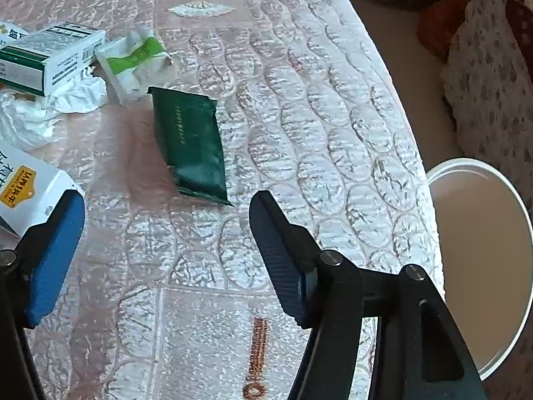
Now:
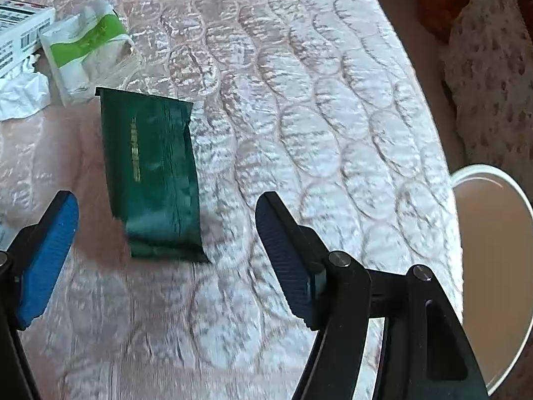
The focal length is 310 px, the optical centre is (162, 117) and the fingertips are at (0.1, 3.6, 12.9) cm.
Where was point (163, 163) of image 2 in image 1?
[199, 135]
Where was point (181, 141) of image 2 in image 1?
[210, 122]
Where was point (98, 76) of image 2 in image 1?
[146, 81]
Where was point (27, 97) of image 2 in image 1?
[90, 96]
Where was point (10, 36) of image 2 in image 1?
[76, 49]
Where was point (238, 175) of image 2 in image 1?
[250, 149]
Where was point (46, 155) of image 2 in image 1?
[105, 139]
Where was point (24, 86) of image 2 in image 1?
[89, 87]
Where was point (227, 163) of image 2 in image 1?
[243, 142]
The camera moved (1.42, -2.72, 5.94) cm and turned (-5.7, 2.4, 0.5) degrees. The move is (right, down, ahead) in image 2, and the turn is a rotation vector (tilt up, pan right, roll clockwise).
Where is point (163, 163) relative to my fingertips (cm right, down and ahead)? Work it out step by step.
In image 1: (199, 135)
Lens distortion: small
With the camera's turn undone = (199, 135) rotated by (5.7, -2.4, -0.5) degrees = (186, 104)
Shift in y = 104 - 163 = -59 px
Pixels from centre = 104 - 117 = -13 px
Depth = (focal length * move down - pixels from centre * move ahead) / shift = (310 * (-2.72) - (-13) * 5.94) / (-59) = (-843.2 - (-77.22)) / (-59) = -765.98 / (-59) = 13.0 cm
Right of the camera = (x - centre x) * depth / focal length = (163 - 162) * 13.0 / 310 = 0.0 cm
Down from the camera = (y - centre y) * depth / focal length = (163 - 117) * 13.0 / 310 = 1.9 cm
From the fingertips = (right, down, depth) - fingertips = (0.0, 1.9, 13.0) - (0.1, 3.6, 12.9) = (-0.1, -1.7, 0.1) cm
Between the fingers? maybe
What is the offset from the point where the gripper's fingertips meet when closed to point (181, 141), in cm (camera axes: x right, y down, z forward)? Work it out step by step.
In image 1: (210, 122)
Lens distortion: small
With the camera's turn undone = (210, 122) rotated by (5.7, -2.4, -0.5) degrees = (197, 91)
Shift in y = 91 - 141 = -50 px
Pixels from centre = 91 - 117 = -26 px
Depth = (focal length * move down - pixels from centre * move ahead) / shift = (310 * (-2.72) - (-26) * 5.94) / (-50) = (-843.2 - (-154.44)) / (-50) = -688.76 / (-50) = 13.8 cm
Right of the camera = (x - centre x) * depth / focal length = (181 - 162) * 13.8 / 310 = 0.8 cm
Down from the camera = (y - centre y) * depth / focal length = (141 - 117) * 13.8 / 310 = 1.1 cm
From the fingertips = (right, down, depth) - fingertips = (0.8, 1.1, 13.8) - (0.1, 3.6, 12.9) = (0.7, -2.5, 0.9) cm
Between the fingers? no
